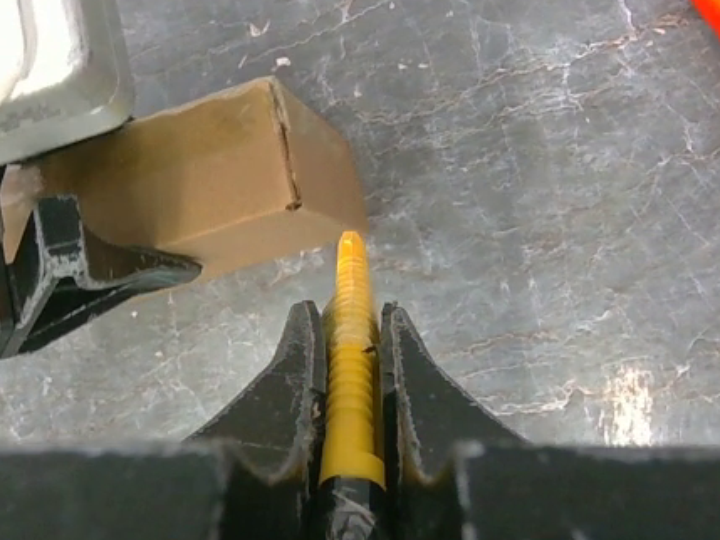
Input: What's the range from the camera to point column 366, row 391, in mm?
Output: 112 millimetres
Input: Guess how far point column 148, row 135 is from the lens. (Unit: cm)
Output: 24.9 centimetres
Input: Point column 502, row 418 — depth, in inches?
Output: 11.7 inches
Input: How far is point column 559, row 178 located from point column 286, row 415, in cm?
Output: 23.9 centimetres
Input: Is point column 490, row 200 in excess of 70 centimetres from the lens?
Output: no
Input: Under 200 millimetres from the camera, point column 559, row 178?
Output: no
